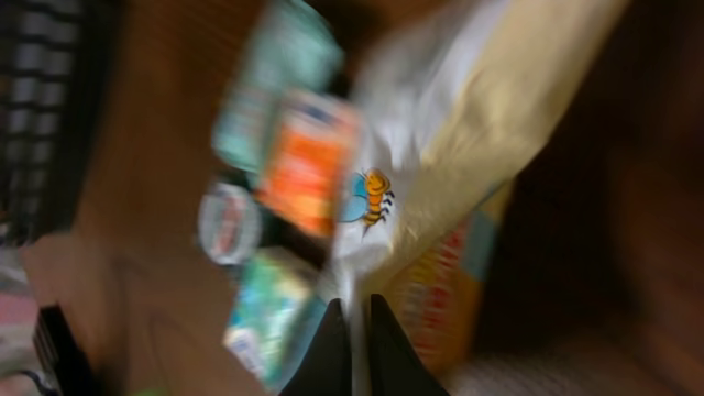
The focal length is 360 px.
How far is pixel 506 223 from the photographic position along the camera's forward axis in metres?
0.165

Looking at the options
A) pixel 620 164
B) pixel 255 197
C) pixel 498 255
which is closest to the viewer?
pixel 620 164

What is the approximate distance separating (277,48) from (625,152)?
0.582 feet

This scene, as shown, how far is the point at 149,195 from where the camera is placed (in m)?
0.367

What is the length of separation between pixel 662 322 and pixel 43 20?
53.4 centimetres

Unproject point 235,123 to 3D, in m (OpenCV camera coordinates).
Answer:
(-0.071, -0.045, 0.224)

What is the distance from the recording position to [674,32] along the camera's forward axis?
13.3cm

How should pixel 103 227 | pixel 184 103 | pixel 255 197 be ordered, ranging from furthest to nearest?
pixel 103 227 > pixel 184 103 > pixel 255 197

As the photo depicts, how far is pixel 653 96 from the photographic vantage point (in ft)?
0.446

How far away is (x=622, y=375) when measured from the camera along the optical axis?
139mm

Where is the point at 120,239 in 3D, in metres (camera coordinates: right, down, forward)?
(-0.261, 0.049, 0.405)

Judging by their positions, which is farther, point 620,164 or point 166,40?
point 166,40

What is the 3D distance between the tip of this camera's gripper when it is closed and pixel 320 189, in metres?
0.103

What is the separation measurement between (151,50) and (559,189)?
399 millimetres

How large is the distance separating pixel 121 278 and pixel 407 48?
0.396 metres

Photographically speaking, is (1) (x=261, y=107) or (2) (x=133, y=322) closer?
(1) (x=261, y=107)

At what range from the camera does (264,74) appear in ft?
0.687

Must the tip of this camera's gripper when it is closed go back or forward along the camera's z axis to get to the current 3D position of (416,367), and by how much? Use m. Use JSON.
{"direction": "back", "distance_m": 0.034}

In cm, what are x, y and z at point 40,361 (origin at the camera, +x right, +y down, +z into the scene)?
(-43.2, 23.1, 49.5)

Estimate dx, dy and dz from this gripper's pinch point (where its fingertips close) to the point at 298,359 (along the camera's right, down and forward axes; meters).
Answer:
(-0.029, 0.061, 0.115)

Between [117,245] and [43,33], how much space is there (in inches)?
9.19

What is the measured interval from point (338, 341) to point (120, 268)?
1.393 feet

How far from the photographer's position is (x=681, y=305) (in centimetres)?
13.0

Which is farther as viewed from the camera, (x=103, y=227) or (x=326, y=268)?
(x=103, y=227)

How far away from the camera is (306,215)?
19.6 centimetres

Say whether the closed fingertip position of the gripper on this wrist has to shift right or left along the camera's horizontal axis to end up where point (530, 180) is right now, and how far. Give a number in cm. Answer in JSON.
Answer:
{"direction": "right", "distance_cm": 8.2}

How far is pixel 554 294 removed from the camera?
0.153 m
